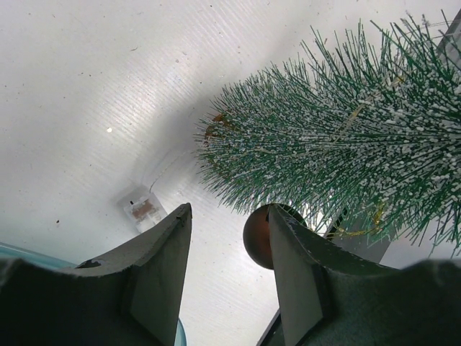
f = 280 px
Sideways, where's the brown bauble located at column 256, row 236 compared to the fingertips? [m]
0.018 m to the right
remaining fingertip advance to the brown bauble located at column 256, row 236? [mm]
8 mm
